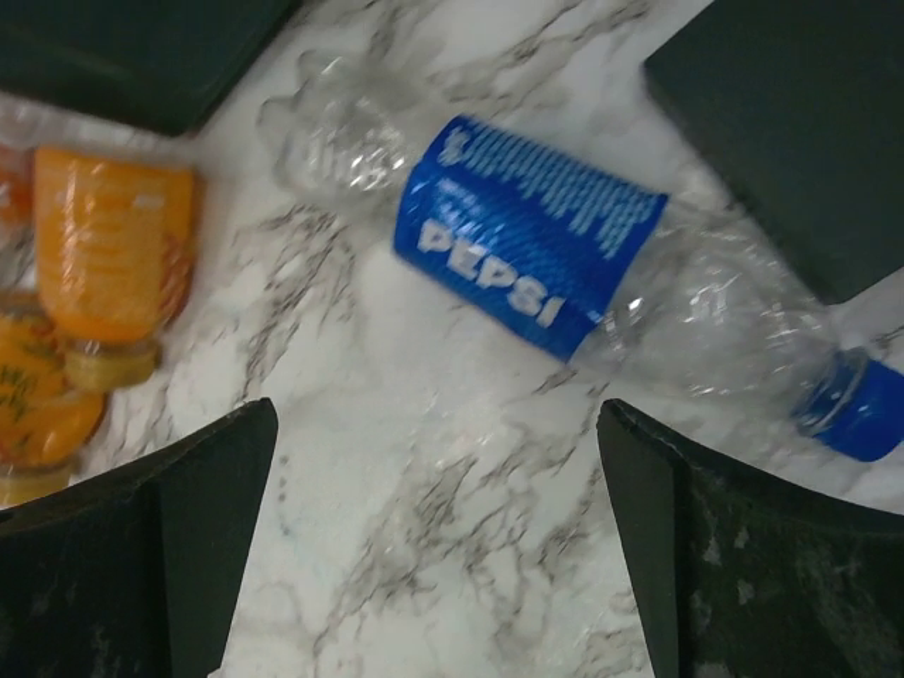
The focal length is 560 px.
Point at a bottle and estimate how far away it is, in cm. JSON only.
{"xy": [603, 271], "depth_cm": 17.1}
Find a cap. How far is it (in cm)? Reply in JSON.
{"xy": [95, 373], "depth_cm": 27.2}
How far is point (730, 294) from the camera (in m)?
0.20
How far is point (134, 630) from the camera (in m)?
0.09
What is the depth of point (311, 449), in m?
0.27
